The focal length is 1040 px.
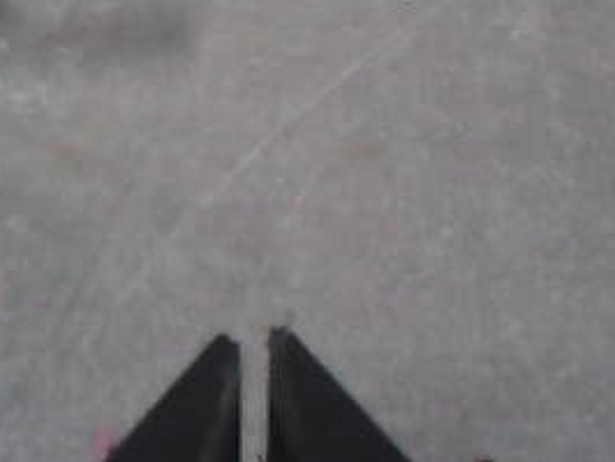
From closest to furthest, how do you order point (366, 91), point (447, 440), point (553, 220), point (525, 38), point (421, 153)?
point (447, 440) < point (553, 220) < point (421, 153) < point (366, 91) < point (525, 38)

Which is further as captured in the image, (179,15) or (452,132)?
(179,15)

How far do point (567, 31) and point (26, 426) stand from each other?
0.27m

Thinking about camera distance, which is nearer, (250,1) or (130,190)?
(130,190)

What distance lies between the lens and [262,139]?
357mm

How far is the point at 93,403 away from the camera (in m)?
0.27

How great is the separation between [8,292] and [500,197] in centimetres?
15.5

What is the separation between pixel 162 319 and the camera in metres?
0.29

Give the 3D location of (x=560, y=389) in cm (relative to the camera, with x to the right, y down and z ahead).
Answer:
(6.5, 4.0, 27.8)

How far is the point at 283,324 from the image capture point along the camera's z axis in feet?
0.96

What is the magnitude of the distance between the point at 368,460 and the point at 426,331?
0.658 ft

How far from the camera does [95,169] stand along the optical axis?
34.0cm

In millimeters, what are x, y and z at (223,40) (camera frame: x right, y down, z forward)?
(-33, -76, 408)

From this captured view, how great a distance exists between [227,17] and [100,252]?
0.15 metres

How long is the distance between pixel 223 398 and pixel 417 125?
0.27 m

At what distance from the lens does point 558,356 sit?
0.29m

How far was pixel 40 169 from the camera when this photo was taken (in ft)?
1.11

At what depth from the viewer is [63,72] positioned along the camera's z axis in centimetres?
38.4

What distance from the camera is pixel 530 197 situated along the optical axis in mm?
338

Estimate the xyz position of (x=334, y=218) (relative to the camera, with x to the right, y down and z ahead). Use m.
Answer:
(0.008, -0.004, 0.327)

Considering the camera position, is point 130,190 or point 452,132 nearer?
point 130,190

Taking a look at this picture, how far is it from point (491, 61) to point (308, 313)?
158mm

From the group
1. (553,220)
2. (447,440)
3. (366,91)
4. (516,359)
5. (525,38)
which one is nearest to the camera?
(447,440)
